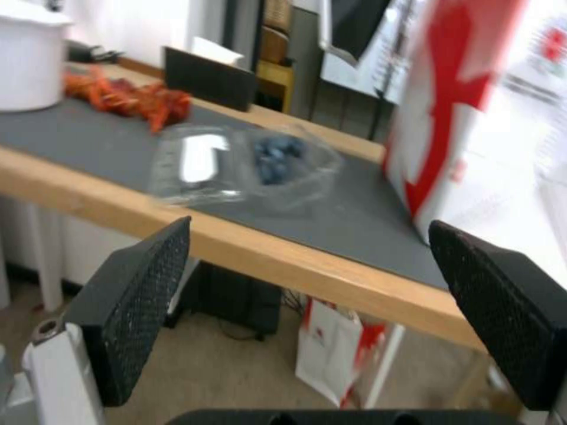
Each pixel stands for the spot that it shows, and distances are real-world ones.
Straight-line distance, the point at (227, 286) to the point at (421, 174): 109 cm.
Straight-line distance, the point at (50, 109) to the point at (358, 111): 259 cm.
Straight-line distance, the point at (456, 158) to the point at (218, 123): 44 cm.
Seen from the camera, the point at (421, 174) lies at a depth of 40 cm.
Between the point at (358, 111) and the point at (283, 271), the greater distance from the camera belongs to the point at (358, 111).
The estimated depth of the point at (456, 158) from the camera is 33 cm.
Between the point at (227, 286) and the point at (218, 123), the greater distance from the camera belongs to the point at (227, 286).
